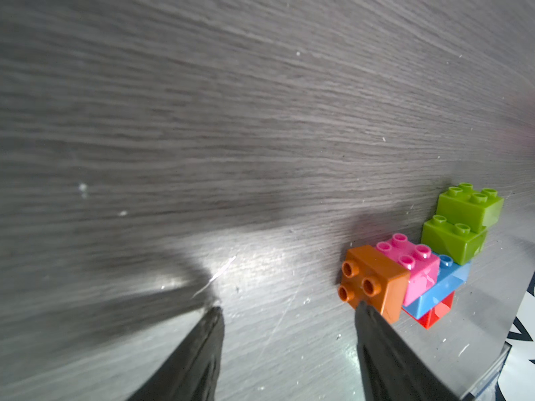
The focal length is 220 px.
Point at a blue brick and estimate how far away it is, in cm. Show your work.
Pixel: (454, 273)
Endpoints: (417, 319), (455, 263)
Size in the image = √((455 − 417)² + (319 − 263)²) = 68 px
True size ≈ 4.6 cm
Distance = focal length × true size / size in the image = 220 × 4.6 / 68 = 14.9 cm
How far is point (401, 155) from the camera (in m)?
0.140
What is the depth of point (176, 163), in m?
0.080
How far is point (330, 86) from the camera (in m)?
0.101
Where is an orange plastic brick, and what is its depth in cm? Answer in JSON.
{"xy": [373, 277], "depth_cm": 11.8}
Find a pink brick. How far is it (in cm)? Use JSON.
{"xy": [412, 255], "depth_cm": 13.6}
